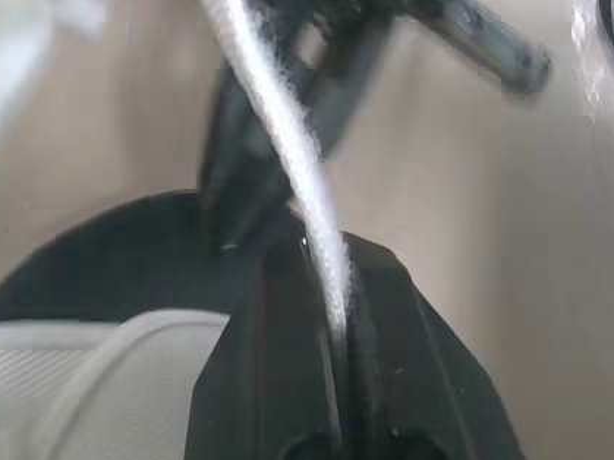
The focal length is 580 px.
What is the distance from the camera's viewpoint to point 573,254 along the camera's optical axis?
22.8 cm

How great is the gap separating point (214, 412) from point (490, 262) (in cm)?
16.7

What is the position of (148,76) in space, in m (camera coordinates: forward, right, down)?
(0.190, -0.053, -0.051)

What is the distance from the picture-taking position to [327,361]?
0.209 feet

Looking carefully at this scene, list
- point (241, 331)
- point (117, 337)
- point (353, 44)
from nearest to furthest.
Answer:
point (241, 331) → point (117, 337) → point (353, 44)

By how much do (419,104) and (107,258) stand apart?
0.474 ft

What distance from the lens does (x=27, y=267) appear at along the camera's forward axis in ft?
0.430

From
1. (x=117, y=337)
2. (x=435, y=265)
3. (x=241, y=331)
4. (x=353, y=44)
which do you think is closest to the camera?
(x=241, y=331)

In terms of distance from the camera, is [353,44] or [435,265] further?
[435,265]

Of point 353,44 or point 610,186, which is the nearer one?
point 353,44

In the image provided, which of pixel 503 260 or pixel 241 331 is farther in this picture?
pixel 503 260

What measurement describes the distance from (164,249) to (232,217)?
0.019 meters

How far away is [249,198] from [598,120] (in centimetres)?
20.2

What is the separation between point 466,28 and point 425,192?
76 mm

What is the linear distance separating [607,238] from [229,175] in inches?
6.76

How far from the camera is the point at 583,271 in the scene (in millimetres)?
225

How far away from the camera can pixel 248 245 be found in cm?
15.3

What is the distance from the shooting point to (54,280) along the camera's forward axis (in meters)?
0.133

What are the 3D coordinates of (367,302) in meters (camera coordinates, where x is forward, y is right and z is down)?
(0.070, 0.007, 0.009)

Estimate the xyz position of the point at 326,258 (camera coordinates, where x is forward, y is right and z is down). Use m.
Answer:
(0.074, 0.002, 0.004)

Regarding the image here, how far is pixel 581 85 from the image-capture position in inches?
11.08

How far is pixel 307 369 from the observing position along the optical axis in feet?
0.204

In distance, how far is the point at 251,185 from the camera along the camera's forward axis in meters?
0.142
